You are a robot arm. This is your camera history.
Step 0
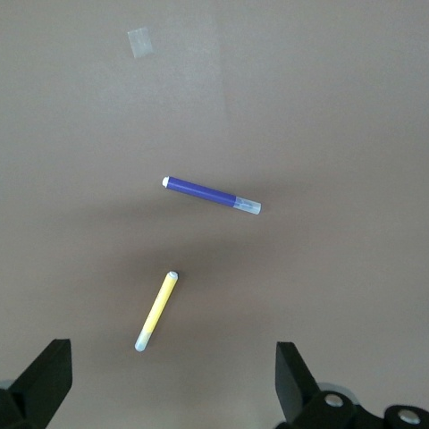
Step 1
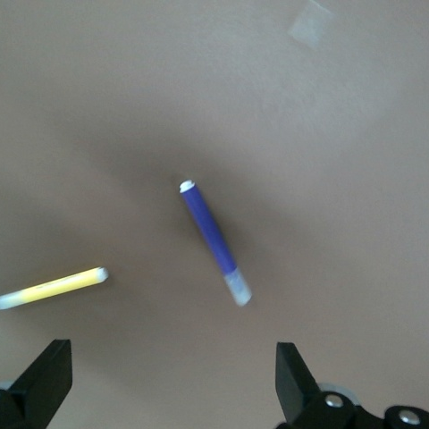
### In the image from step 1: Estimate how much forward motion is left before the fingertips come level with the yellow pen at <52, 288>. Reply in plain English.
The approach depth from the fingertips to the yellow pen at <52, 288> is about 20.1 cm.

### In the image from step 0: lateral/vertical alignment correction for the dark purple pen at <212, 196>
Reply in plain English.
The planar move that aligns the end effector with the dark purple pen at <212, 196> is 3.0 cm right and 6.5 cm up.

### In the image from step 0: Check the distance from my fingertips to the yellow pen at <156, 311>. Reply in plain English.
The separation between the fingertips and the yellow pen at <156, 311> measures 33.9 cm.

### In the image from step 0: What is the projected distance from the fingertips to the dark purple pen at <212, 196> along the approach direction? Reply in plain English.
Projected onto the approach axis, the distance from the fingertips to the dark purple pen at <212, 196> comes to 29.8 cm.

